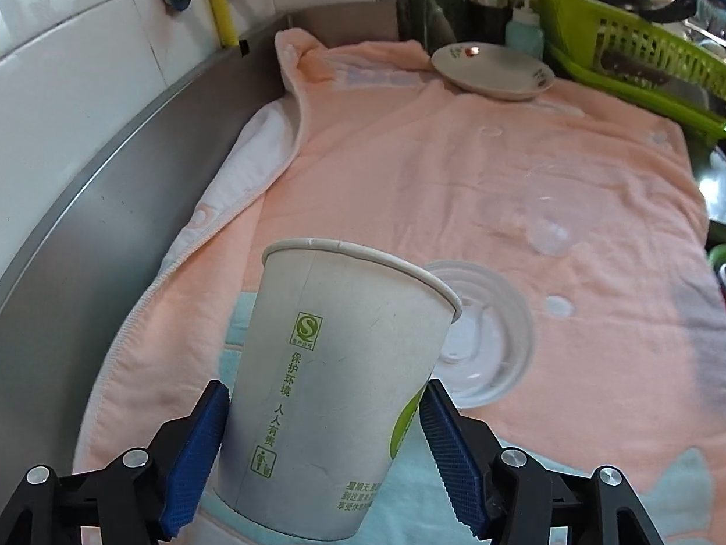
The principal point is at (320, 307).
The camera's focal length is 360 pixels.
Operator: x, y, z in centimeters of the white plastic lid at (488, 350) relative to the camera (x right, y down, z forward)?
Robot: 9.9, 3.4, 20.0
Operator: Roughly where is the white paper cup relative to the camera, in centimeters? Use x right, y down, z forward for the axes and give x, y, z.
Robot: 0.7, 0.8, 9.3
